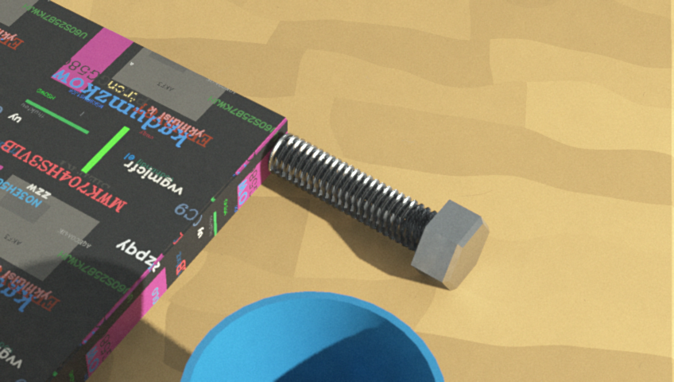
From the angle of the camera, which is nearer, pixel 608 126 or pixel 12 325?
pixel 12 325

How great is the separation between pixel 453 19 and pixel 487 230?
146 mm

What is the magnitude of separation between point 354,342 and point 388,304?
9.9 centimetres

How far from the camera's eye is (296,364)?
577 mm

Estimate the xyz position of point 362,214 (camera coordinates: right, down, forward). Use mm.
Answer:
(10, 10, 675)

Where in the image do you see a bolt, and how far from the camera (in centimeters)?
[386, 210], 66.7 centimeters

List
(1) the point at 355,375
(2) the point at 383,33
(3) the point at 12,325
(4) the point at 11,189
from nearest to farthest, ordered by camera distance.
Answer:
(1) the point at 355,375, (3) the point at 12,325, (4) the point at 11,189, (2) the point at 383,33

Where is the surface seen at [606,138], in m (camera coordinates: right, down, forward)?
(0.121, -0.023, 0.727)

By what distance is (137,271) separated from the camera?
640mm

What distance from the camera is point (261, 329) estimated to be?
55.9 centimetres

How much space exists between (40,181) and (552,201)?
0.718 ft

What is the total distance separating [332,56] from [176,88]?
8.6 cm

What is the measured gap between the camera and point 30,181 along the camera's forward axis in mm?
669

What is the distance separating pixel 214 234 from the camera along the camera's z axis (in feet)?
2.238

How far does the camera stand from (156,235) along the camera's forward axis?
2.141 feet

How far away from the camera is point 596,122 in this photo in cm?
73.3

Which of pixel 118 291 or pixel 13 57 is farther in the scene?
pixel 13 57

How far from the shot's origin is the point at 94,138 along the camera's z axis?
0.685m
